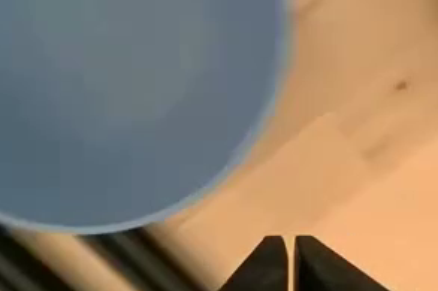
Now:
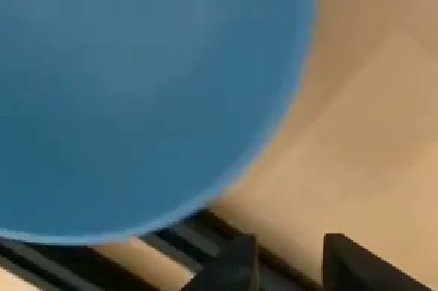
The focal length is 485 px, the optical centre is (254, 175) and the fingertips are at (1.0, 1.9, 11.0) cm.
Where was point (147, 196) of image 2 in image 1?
[119, 201]
